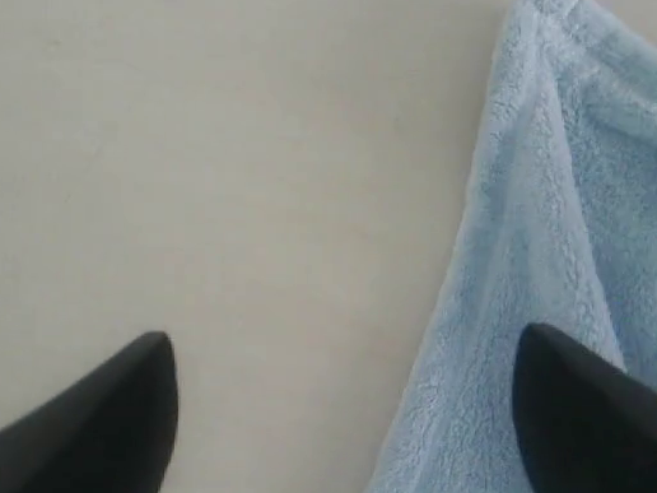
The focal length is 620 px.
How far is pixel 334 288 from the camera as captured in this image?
0.277 m

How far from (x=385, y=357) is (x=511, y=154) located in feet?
0.347

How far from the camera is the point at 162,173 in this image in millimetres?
299

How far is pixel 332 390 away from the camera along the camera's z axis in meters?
0.268

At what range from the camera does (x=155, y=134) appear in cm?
30.3

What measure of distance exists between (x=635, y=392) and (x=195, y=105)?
0.256 meters

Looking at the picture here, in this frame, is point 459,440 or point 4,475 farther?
point 459,440

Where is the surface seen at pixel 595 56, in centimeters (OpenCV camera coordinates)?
(12.2, -8.7, 28.3)

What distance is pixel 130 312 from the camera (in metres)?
0.287

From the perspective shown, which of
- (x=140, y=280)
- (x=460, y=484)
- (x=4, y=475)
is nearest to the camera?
(x=4, y=475)

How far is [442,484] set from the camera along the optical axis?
0.836 ft

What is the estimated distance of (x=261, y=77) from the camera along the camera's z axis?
0.302 metres

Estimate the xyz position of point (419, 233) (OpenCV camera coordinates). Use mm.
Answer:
(40, -6, 277)

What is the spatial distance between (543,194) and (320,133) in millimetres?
104

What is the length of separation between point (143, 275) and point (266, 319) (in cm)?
6.1

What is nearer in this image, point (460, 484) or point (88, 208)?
point (460, 484)

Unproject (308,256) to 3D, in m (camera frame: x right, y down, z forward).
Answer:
(-0.009, 0.005, 0.281)

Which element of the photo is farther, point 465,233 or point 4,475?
point 465,233

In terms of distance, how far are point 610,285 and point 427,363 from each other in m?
0.083

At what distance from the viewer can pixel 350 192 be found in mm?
285

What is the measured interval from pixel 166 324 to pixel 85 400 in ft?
0.659

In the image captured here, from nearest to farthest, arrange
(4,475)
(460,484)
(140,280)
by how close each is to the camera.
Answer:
(4,475) < (460,484) < (140,280)

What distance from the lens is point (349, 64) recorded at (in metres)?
0.298
